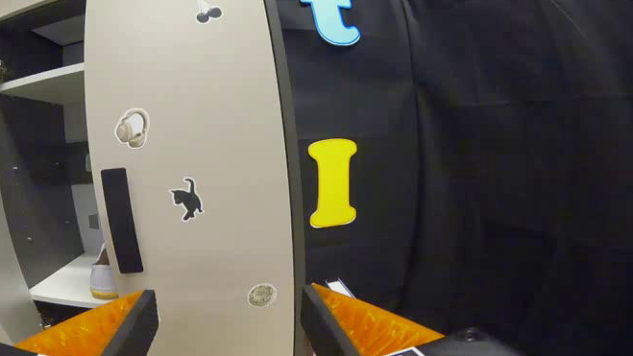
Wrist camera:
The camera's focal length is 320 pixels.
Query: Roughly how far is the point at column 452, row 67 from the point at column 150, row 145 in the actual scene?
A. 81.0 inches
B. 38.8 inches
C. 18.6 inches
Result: B. 38.8 inches
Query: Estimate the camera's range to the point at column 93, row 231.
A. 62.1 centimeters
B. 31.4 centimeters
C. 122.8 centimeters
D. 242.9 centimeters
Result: A. 62.1 centimeters
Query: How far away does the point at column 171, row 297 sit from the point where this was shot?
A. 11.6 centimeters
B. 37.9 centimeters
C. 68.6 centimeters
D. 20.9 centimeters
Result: B. 37.9 centimeters
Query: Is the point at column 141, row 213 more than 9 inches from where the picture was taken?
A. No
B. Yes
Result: B. Yes
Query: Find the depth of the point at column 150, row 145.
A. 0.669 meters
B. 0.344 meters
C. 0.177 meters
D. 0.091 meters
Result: B. 0.344 meters
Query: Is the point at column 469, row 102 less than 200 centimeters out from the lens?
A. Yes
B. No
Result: A. Yes
